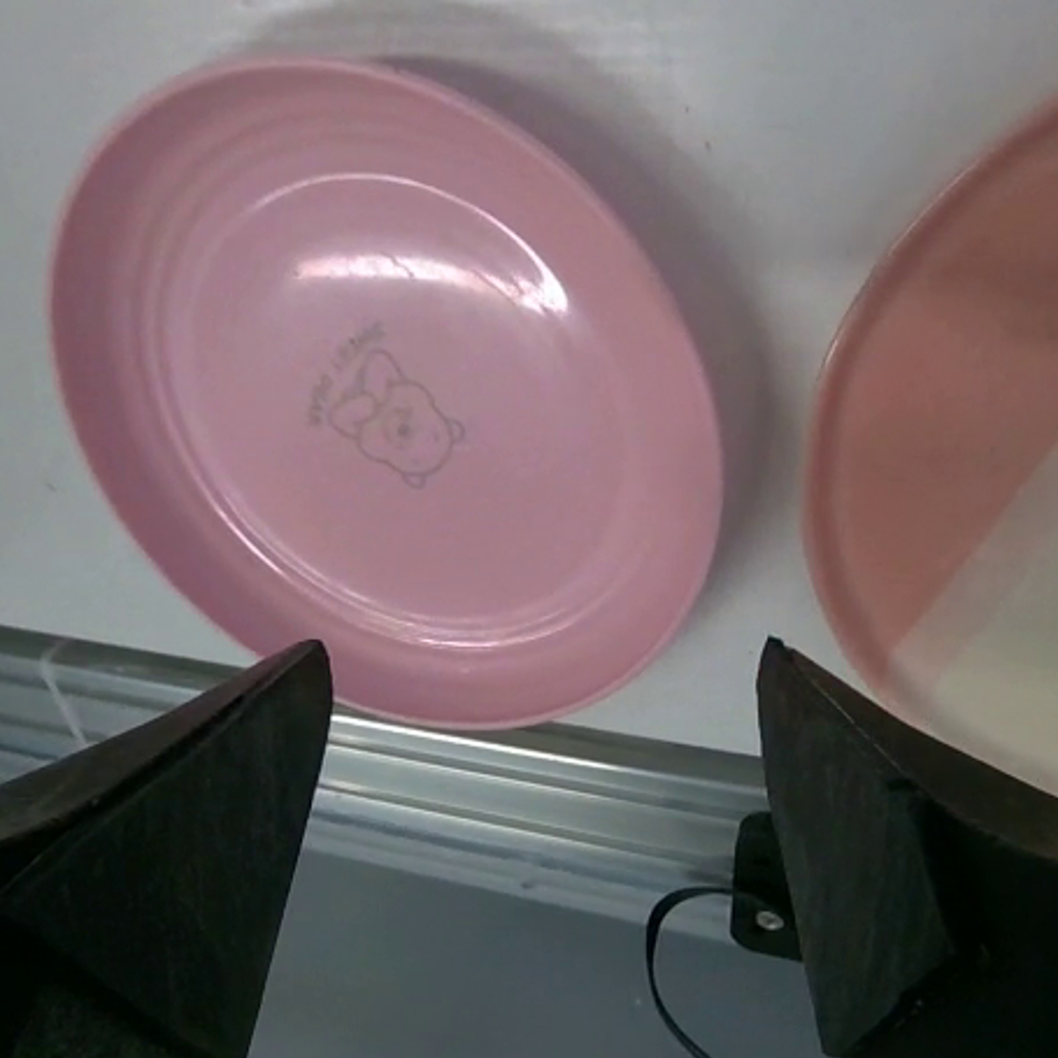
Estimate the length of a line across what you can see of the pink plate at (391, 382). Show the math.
Real size ~ 19.5 cm
Opposite edges: (122, 126), (653, 657)
Size in the image = sqrt((653 - 122)**2 + (657 - 126)**2) = 751 px
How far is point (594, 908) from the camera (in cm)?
38.0
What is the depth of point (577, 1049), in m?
0.448
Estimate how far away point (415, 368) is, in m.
0.262
